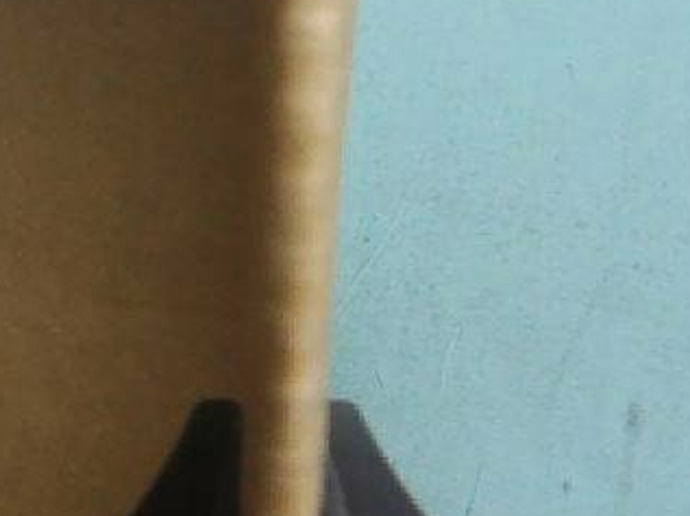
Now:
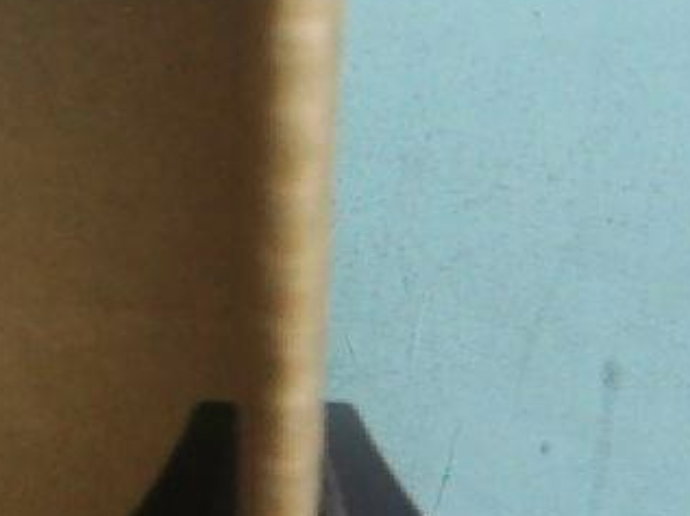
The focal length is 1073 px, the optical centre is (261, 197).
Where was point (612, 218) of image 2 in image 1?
[639, 265]
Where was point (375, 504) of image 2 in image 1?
on the gripper
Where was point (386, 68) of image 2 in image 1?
[423, 112]
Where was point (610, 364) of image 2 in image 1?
[633, 407]
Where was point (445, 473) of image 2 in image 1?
[468, 506]
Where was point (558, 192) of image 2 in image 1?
[586, 238]
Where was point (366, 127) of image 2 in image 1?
[402, 168]
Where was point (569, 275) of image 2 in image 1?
[595, 319]
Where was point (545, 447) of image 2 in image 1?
[567, 485]
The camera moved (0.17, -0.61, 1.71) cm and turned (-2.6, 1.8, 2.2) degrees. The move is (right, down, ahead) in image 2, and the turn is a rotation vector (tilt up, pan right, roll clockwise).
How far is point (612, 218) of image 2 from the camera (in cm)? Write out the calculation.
Same point in image 1: (639, 265)
Lens distortion: small
Without the rotation = (639, 265) rotated by (2.6, -1.8, -2.2) degrees = (602, 202)
Shift in y = 202 - 218 = -16 px
Pixels from centre = 202 - 197 = 5 px
Depth = (focal length · move down - pixels from centre · move ahead) / shift = (1073 · (-0.61) - 5 · 1.71) / (-16) = (-654.53 - 8.55) / (-16) = -663.08 / (-16) = 41.4 cm
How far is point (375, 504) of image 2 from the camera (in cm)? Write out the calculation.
Same point in image 1: it moves with the camera, so can't triangulate
Depth ≈ 9.6 cm
